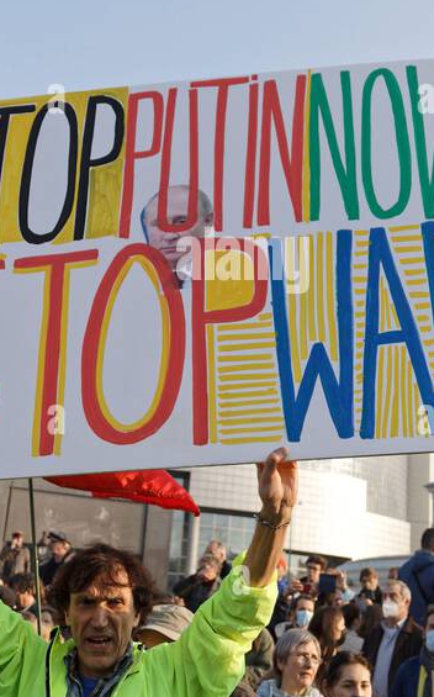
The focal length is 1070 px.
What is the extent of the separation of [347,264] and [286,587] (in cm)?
1039

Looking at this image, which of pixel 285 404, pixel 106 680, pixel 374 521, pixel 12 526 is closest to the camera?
pixel 106 680

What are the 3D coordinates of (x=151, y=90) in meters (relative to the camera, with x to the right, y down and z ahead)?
(-0.27, -1.07, 4.42)

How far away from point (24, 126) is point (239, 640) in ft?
8.03

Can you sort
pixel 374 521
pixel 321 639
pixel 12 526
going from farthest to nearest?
1. pixel 374 521
2. pixel 12 526
3. pixel 321 639

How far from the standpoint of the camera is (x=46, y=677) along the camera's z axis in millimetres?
2943

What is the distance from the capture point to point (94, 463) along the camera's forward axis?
3.67m

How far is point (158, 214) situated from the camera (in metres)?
4.24

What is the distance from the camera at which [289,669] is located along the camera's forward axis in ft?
18.2

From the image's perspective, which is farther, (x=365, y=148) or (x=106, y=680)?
(x=365, y=148)

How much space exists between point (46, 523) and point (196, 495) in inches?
485

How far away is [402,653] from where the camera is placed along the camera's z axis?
8.16m

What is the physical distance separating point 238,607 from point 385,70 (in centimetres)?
231

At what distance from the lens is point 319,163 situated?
4.16 m

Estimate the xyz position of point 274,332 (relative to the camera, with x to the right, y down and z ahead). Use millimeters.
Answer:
(209, -60, 3877)

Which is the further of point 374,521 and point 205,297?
point 374,521

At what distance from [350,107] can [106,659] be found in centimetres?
233

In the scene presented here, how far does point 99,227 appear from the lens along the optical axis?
427 centimetres

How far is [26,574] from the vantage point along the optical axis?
1243 cm

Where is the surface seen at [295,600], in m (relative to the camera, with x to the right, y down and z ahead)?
(0.83, 2.64, 11.30)

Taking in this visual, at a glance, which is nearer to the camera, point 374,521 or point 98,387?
point 98,387

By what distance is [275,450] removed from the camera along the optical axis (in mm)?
3278

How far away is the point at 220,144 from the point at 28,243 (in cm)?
86
